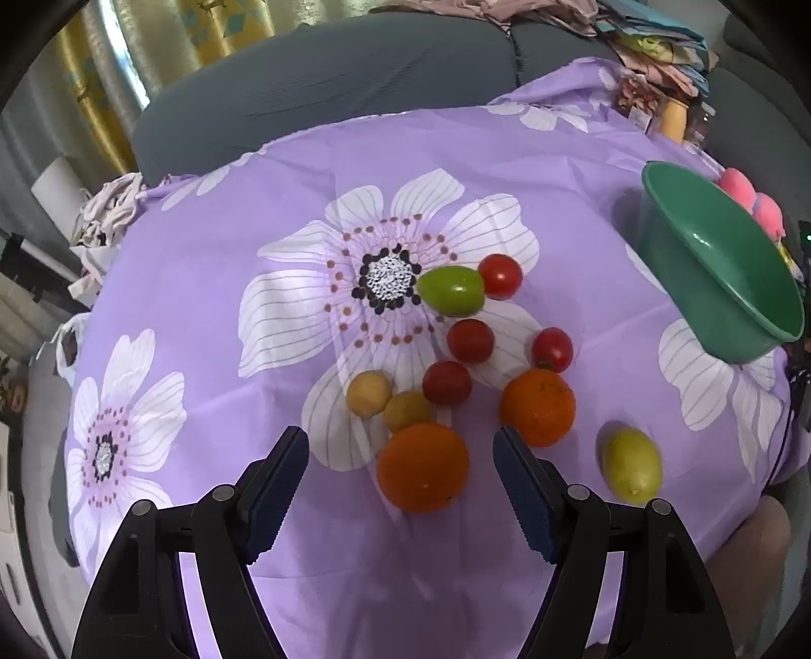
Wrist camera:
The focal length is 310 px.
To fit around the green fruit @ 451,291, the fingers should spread 43 mm.
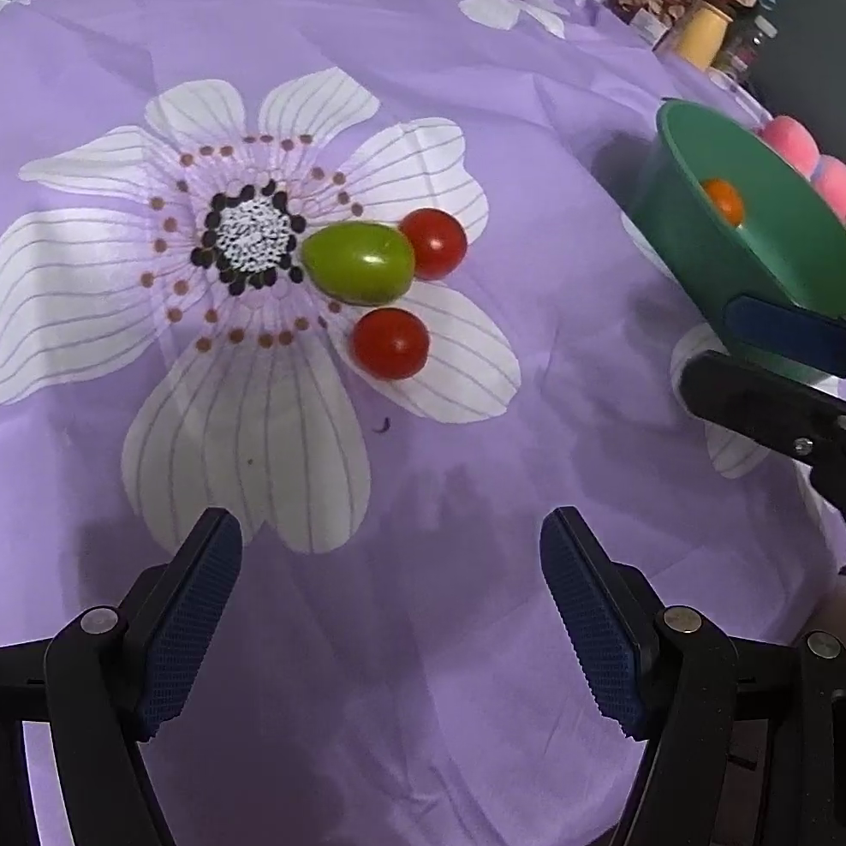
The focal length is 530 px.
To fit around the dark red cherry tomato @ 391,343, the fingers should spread 29 mm.
